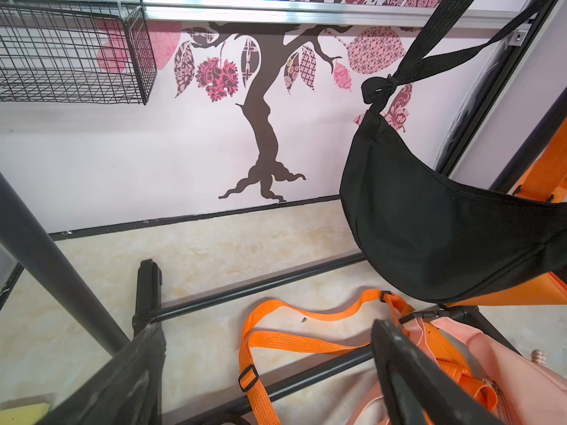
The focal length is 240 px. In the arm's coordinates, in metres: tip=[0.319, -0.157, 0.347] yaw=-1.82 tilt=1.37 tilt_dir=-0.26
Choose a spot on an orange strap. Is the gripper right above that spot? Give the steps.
Orange strap: pixel (261, 338)
Spot straight below the gripper: below the picture
Offset right in the picture ≈ 0.009 m
Offset up in the picture ≈ 0.139 m
Picture right, in the arm's axes = (cos(yaw), sin(yaw)) = (cos(-1.82), sin(-1.82)) = (-0.247, -0.969)
Picture up, in the arm's axes = (-sin(yaw), cos(yaw)) = (0.969, -0.247)
Move = offset right · picture right + offset up · picture up = 0.009 · (-0.247, -0.969) + 0.139 · (0.969, -0.247) = (0.132, -0.043) m
Target = tip + move = (0.319, -0.157) + (0.132, -0.043) = (0.451, -0.200) m
Length of the move = √(0.132² + (-0.043)²) = 0.139 m
Lined up (within 0.02 m)? 0.139 ≥ 0.02, so no
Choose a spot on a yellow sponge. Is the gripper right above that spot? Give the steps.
Yellow sponge: pixel (32, 411)
Spot straight below the gripper: below the picture
Offset right in the picture ≈ -0.295 m
Offset up in the picture ≈ 0.047 m
Picture right, in the arm's axes = (cos(yaw), sin(yaw)) = (cos(-1.82), sin(-1.82)) = (-0.247, -0.969)
Picture up, in the arm's axes = (-sin(yaw), cos(yaw)) = (0.969, -0.247)
Move = offset right · picture right + offset up · picture up = -0.295 · (-0.247, -0.969) + 0.047 · (0.969, -0.247) = (0.118, 0.274) m
Target = tip + move = (0.319, -0.157) + (0.118, 0.274) = (0.437, 0.117) m
Length of the move = √(0.118² + 0.274²) = 0.298 m
Lined up (within 0.02 m)? 0.298 ≥ 0.02, so no
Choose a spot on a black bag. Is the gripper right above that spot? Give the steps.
Black bag: pixel (455, 241)
Spot straight below the gripper: below the picture
Offset right in the picture ≈ 0.270 m
Offset up in the picture ≈ 0.183 m
Picture right, in the arm's axes = (cos(yaw), sin(yaw)) = (cos(-1.82), sin(-1.82)) = (-0.247, -0.969)
Picture up, in the arm's axes = (-sin(yaw), cos(yaw)) = (0.969, -0.247)
Move = offset right · picture right + offset up · picture up = 0.270 · (-0.247, -0.969) + 0.183 · (0.969, -0.247) = (0.111, -0.307) m
Target = tip + move = (0.319, -0.157) + (0.111, -0.307) = (0.430, -0.464) m
Length of the move = √(0.111² + (-0.307)²) = 0.326 m
Lined up (within 0.02 m)? 0.326 ≥ 0.02, so no
